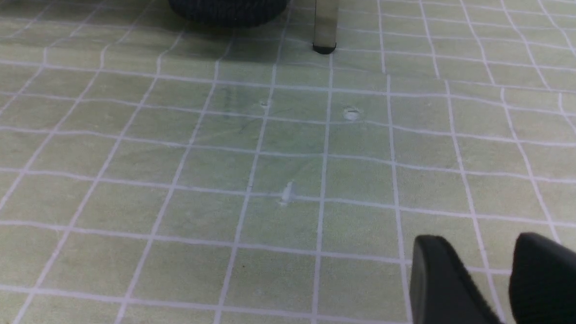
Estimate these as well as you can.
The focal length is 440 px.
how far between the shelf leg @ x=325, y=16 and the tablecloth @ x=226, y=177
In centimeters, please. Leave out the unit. 18.5
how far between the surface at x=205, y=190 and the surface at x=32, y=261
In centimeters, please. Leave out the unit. 9.7
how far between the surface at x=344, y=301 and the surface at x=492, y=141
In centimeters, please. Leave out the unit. 15.6
